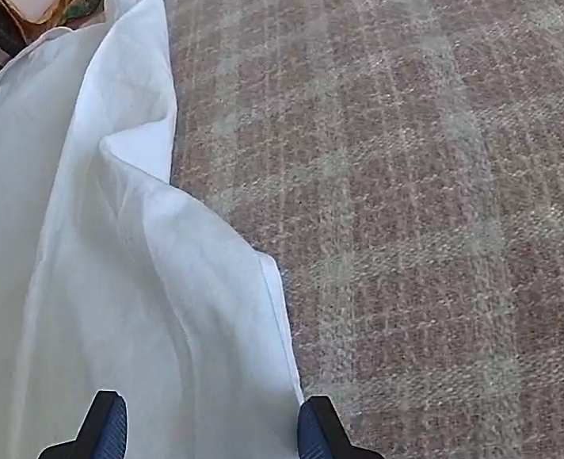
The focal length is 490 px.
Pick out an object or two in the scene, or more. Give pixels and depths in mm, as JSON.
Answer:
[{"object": "plaid bench", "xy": [560, 162], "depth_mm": 125}]

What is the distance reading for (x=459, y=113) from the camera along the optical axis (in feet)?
0.48

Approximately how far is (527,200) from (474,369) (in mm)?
49

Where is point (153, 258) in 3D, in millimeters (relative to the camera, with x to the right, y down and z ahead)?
(-38, 9, 142)

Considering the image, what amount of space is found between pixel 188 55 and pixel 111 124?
2.54 inches

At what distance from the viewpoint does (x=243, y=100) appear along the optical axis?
0.20 meters

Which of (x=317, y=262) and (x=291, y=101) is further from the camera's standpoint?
(x=291, y=101)

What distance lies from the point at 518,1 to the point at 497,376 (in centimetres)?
13.4

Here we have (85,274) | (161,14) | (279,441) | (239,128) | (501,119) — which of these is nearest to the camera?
(279,441)

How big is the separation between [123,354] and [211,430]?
0.04 m

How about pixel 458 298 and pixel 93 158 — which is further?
pixel 93 158

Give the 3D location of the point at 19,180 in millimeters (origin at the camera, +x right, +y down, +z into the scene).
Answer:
(-155, -33, 261)

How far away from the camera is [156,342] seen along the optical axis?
14.6cm

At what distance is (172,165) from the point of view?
20.3 centimetres

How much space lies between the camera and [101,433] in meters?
0.09

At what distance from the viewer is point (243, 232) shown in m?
0.17

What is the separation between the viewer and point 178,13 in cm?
26.6

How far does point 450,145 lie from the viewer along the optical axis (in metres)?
0.14
